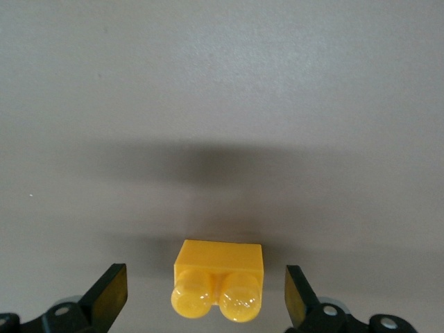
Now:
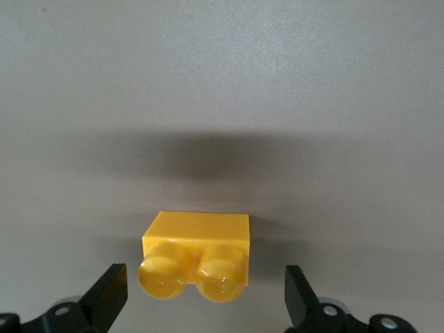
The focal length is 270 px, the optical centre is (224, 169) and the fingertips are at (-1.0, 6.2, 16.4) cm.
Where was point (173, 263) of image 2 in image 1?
[200, 288]
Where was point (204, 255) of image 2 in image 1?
[226, 281]
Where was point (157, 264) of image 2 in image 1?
[188, 289]
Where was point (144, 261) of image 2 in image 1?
[177, 286]
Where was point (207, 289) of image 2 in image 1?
[229, 311]
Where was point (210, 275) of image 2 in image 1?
[232, 299]
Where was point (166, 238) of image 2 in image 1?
[193, 266]
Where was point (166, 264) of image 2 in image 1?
[194, 289]
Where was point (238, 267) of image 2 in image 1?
[254, 292]
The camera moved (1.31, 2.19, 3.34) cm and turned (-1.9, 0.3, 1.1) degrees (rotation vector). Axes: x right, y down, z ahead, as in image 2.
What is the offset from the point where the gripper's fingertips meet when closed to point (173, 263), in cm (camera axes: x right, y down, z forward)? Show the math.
Same point in image 1: (200, 288)
Lens distortion: small
Corrected for the turn = (200, 288) rotated by (1.9, -0.3, -1.1) degrees = (201, 278)
Parallax in x = 201 - 173 = 28 px
Pixels from centre = 201 - 224 = -23 px
Depth = (focal length * move right - pixels from centre * move ahead) / parallax = (270 * 1.31 - (-23) * 3.34) / 28 = (353.7 - (-76.82)) / 28 = 430.52 / 28 = 15.4 cm
Right of the camera = (x - centre x) * depth / focal length = (173 - 224) * 15.4 / 270 = -2.9 cm
Down from the camera = (y - centre y) * depth / focal length = (263 - 169) * 15.4 / 270 = 5.4 cm
From the fingertips = (right, down, depth) - fingertips = (-2.9, 5.4, 15.4) - (-1.0, 6.2, 16.4) = (-1.9, -0.8, -1.0) cm
Between the fingers? yes
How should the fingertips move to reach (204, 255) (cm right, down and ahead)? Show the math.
Same point in image 1: (226, 281)
Lens distortion: small
Corrected for the turn = (226, 281) rotated by (1.9, -0.3, -1.1) degrees = (227, 271)
Parallax in x = 227 - 204 = 23 px
Pixels from centre = 227 - 224 = 3 px
Depth = (focal length * move right - pixels from centre * move ahead) / parallax = (270 * 1.31 - 3 * 3.34) / 23 = (353.7 - 10.02) / 23 = 343.68 / 23 = 14.9 cm
Right of the camera = (x - centre x) * depth / focal length = (204 - 224) * 14.9 / 270 = -1.1 cm
Down from the camera = (y - centre y) * depth / focal length = (255 - 169) * 14.9 / 270 = 4.7 cm
From the fingertips = (right, down, depth) - fingertips = (-1.1, 4.7, 14.9) - (-1.0, 6.2, 16.4) = (-0.1, -1.5, -1.5) cm
Between the fingers? maybe
